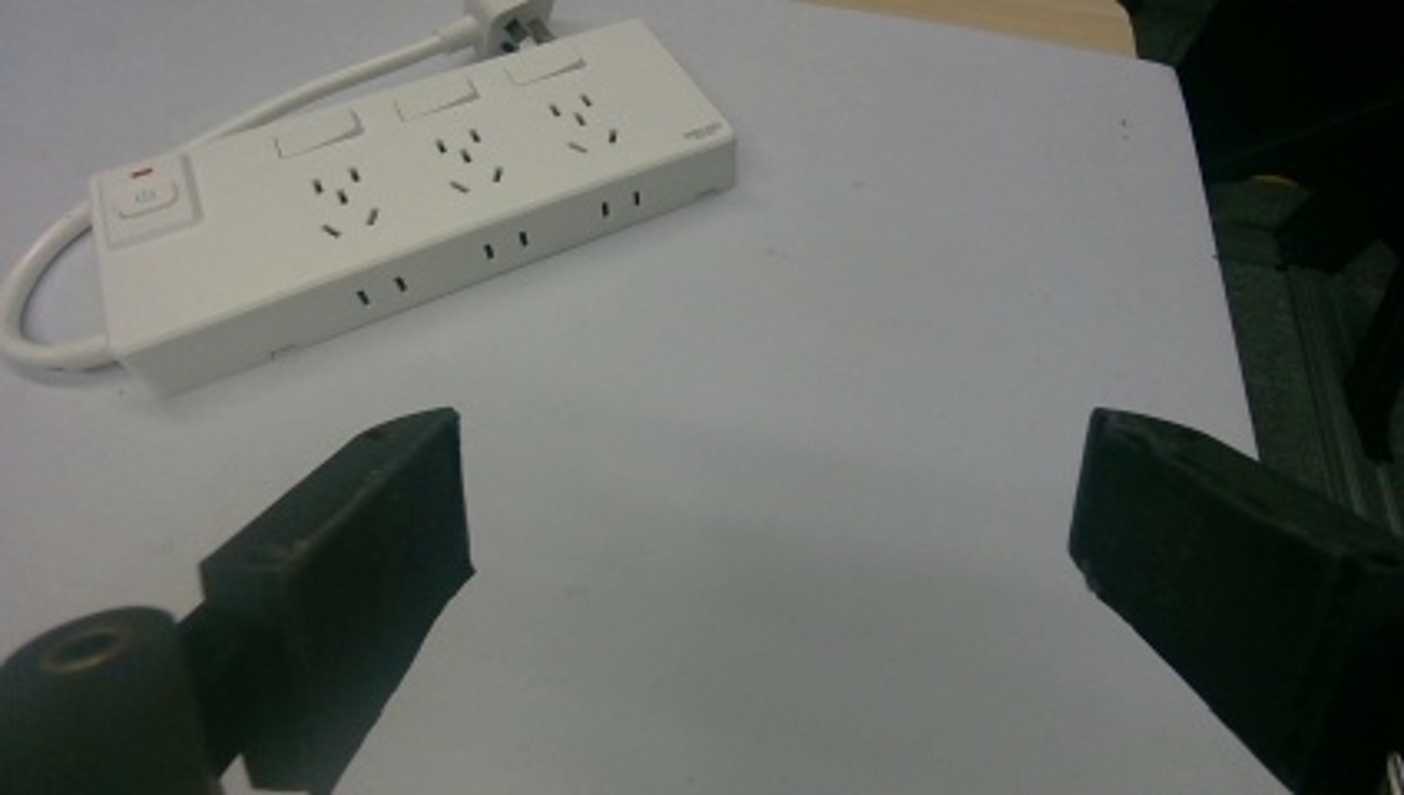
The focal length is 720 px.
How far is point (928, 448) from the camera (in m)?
0.225
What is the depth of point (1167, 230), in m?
0.276
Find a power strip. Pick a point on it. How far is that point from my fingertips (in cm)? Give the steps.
Where the fingertips would meet: pixel (757, 438), depth: about 11.2 cm
Power strip: pixel (286, 233), depth: about 23.5 cm
Forward = object depth - fingertip depth = 23.5 - 11.2 = 12.3 cm
Right of the fingertips: about -14.5 cm
Down from the fingertips: about -6.0 cm
Distance = sqrt(forward^2 + right^2 + down^2) = sqrt(12.3^2 + (-14.5)^2 + (-6.0)^2) = 19.9 cm
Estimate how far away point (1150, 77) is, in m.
0.326
